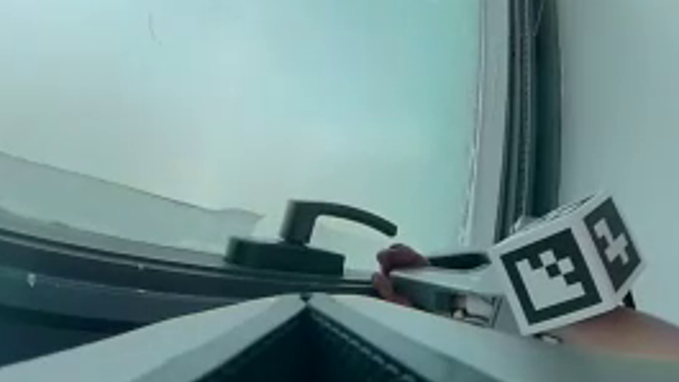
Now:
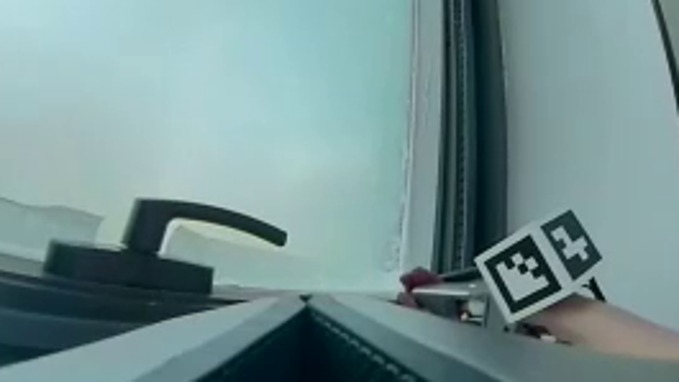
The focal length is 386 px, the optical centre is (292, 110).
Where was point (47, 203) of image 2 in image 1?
[221, 206]
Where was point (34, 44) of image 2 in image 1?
[203, 71]
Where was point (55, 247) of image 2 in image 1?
[234, 242]
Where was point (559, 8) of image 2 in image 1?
[614, 25]
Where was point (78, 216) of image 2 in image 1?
[244, 215]
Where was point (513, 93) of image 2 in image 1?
[568, 101]
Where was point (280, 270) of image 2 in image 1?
hidden
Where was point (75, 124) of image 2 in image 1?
[238, 138]
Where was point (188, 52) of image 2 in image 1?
[317, 72]
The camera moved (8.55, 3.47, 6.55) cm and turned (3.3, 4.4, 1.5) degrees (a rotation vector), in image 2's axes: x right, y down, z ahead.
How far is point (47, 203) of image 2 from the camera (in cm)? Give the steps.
Match in image 1: (221, 206)
Lens distortion: too large to triangulate
Depth by eye ≈ 23.6 cm
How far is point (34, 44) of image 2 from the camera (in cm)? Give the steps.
Match in image 1: (203, 71)
Lens distortion: too large to triangulate
Depth by eye ≈ 24.5 cm
